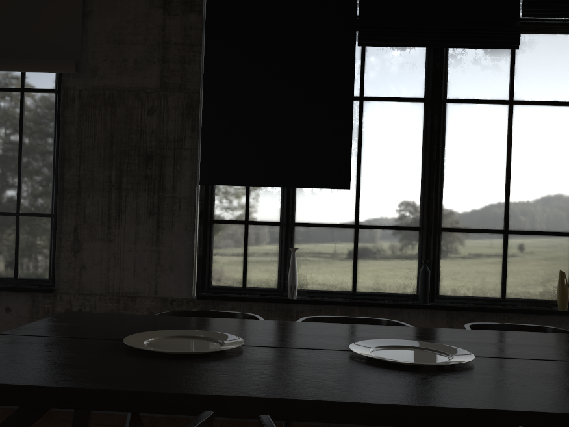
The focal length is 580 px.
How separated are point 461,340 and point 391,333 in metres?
0.35

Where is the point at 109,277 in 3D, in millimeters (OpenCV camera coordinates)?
(-1422, 522, 4617)

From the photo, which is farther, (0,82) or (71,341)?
(0,82)

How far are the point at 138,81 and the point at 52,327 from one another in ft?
8.13

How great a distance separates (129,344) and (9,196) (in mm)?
2982

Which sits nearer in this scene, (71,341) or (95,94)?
(71,341)

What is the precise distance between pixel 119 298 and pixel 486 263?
2.97 meters

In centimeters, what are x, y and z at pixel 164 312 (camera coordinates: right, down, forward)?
(-77, 63, 363)

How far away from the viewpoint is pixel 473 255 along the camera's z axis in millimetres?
4663

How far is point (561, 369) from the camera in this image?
236cm

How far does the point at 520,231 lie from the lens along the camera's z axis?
4.65m

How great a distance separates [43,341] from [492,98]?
3820 mm

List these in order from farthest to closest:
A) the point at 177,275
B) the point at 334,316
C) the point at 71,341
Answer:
the point at 177,275, the point at 334,316, the point at 71,341

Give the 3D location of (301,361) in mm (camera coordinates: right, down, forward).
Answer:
(69, 595, 2302)

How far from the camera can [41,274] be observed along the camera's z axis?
473 centimetres

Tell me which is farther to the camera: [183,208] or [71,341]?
[183,208]

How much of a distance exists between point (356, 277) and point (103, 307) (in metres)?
2.07

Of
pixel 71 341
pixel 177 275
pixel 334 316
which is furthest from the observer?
pixel 177 275

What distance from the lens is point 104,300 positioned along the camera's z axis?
15.1 ft

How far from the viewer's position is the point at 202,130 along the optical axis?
15.3 feet

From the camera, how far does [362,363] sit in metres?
2.30

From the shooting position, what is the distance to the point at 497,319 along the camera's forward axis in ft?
14.9

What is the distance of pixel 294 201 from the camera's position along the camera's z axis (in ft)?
15.5
